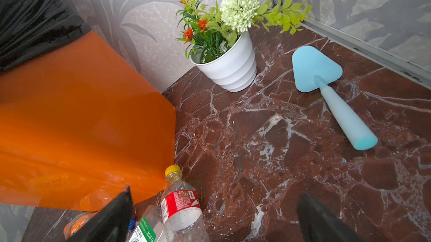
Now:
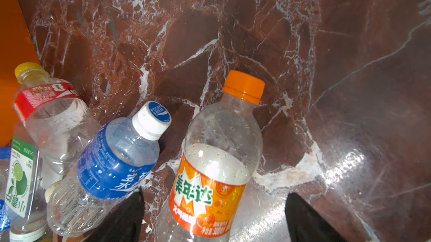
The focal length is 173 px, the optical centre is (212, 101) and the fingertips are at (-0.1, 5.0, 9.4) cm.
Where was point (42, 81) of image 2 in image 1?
[181, 184]
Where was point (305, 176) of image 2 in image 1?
out of view
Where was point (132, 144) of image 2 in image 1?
out of view
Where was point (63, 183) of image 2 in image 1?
out of view
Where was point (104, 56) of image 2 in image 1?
[226, 180]
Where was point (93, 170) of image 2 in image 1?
out of view
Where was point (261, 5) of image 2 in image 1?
[390, 208]
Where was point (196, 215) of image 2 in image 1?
out of view
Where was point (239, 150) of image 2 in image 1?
out of view
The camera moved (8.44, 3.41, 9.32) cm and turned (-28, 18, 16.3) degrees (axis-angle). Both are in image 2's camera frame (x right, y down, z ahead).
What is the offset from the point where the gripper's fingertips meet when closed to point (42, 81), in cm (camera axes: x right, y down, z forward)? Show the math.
In image 1: (181, 184)
Lens distortion: small
Without the rotation = (181, 184) rotated by (28, -18, -16.3) degrees = (140, 110)
Disparity in x = 140 - 42 = 98 px
Pixels from centre = 140 - 212 = -72 px
Depth = (focal length · move right - pixels from centre · move ahead) / disparity = (173 · 8.44 - (-72) · 9.32) / 98 = (1460.12 - (-671.04)) / 98 = 2131.16 / 98 = 21.7 cm
Right of the camera = (x - centre x) · depth / focal length = (42 - 212) · 21.7 / 173 = -21.3 cm
Down from the camera = (y - centre y) · depth / focal length = (81 - 101) · 21.7 / 173 = -2.5 cm
From the fingertips = (right, down, depth) - fingertips = (-21.3, -2.5, 21.7) - (-0.1, 5.0, 9.4) = (-21.2, -7.5, 12.3) cm
Between the fingers? no
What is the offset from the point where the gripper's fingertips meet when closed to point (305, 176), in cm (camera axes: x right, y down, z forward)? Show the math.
In image 1: out of view, so can't triangulate
Depth by eye ≈ 15.0 cm
Right of the camera ≈ 8.1 cm
Down from the camera ≈ 6.1 cm
From the fingertips = (right, down, depth) - fingertips = (8.1, 6.1, 15.0) - (-0.1, 5.0, 9.4) = (8.2, 1.1, 5.6) cm
Between the fingers? no
